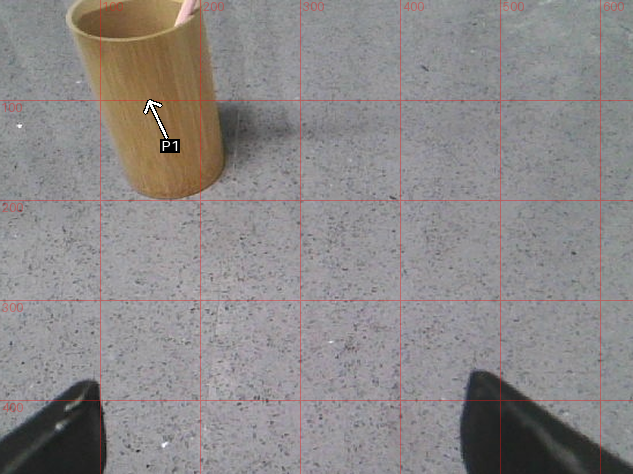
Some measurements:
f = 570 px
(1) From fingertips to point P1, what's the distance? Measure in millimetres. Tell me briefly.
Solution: 295 mm, roughly.
